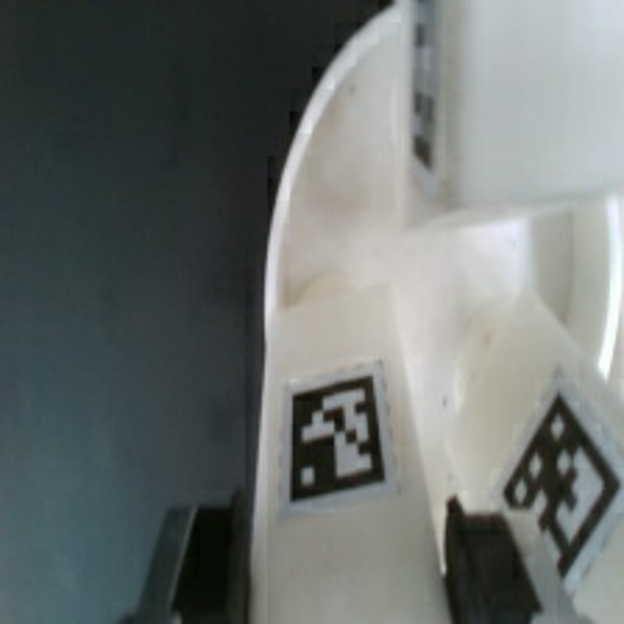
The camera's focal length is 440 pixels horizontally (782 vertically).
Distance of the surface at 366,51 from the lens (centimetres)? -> ~13.6 centimetres
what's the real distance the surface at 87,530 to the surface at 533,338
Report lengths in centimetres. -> ~16.5 centimetres
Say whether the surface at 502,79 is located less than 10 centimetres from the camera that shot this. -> yep
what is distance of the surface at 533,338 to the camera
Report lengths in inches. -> ~4.5 inches
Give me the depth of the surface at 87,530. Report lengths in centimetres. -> ~17.5 centimetres
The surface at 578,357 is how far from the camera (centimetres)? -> ~10.3 centimetres
